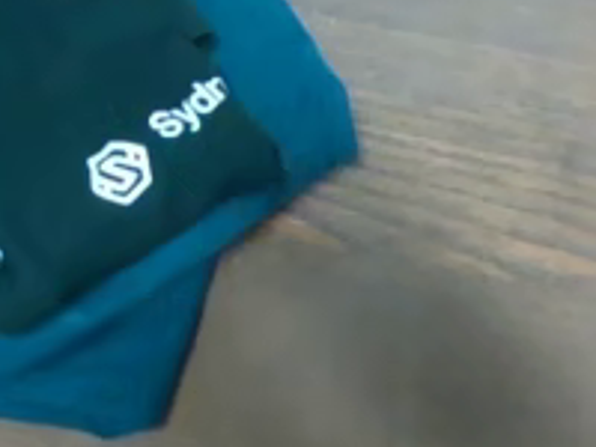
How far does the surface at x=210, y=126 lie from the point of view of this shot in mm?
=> About 365mm.
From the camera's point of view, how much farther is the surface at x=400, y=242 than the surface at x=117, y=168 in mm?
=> About 74mm.
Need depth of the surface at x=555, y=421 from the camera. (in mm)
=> About 380mm.
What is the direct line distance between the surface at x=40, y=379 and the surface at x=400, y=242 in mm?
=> About 161mm.
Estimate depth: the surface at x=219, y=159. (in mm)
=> About 369mm.
